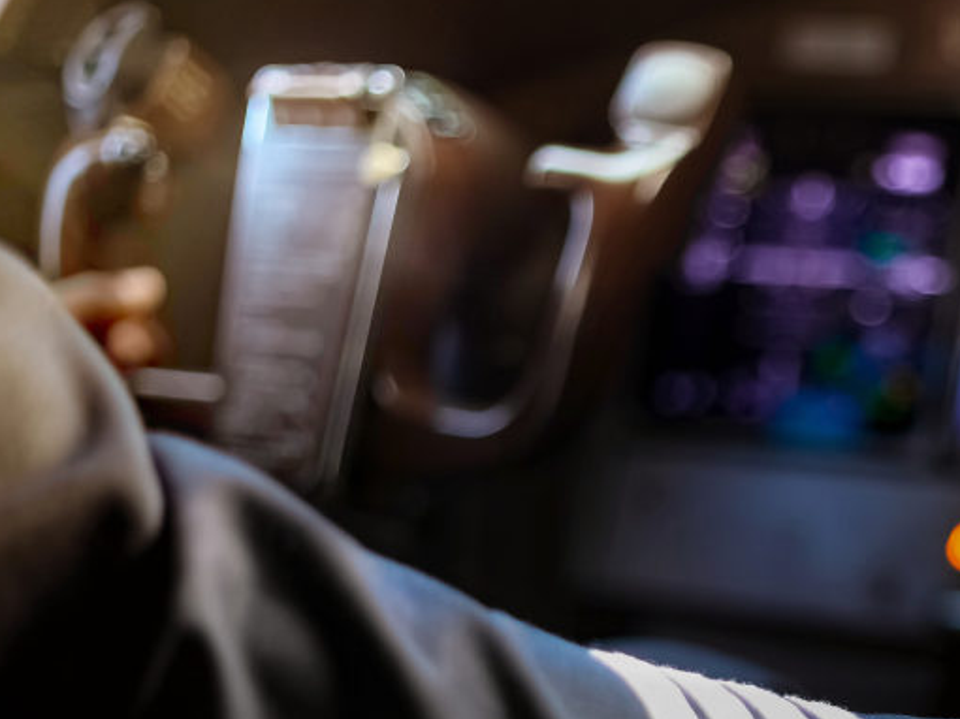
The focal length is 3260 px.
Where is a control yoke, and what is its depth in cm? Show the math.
Location: (588, 256)
Edge pixels: (460, 456), (716, 53)
Size in the image = √((716 − 460)² + (456 − 53)²) = 477 px
Actual size ≈ 21.1 cm
Distance = focal length × actual size ÷ size in the image = 3260 × 21.1 ÷ 477 = 144.2 cm
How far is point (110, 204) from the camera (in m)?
1.363
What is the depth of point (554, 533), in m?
1.694
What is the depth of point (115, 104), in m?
1.378
